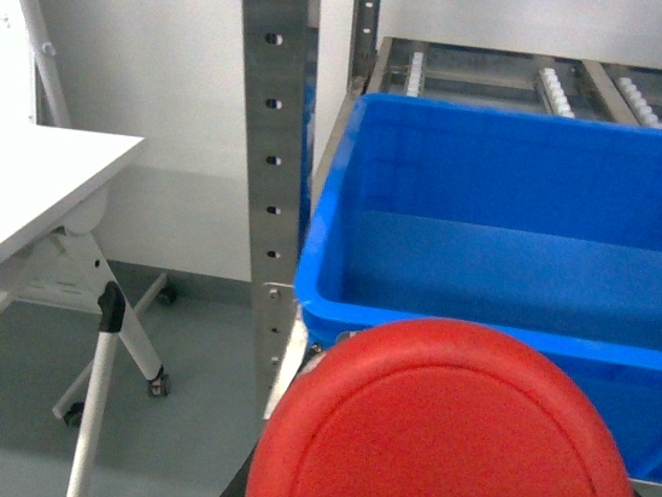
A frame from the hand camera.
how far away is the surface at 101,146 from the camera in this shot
930mm

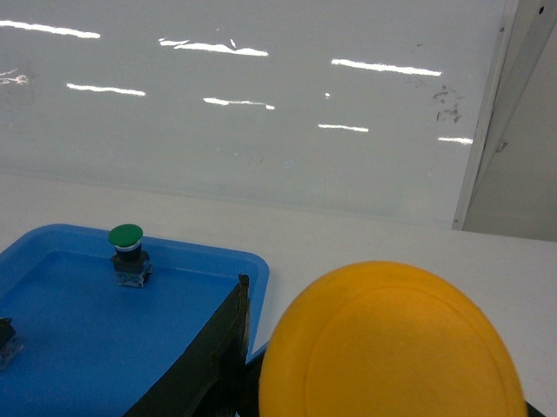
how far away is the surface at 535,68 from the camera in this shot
536mm

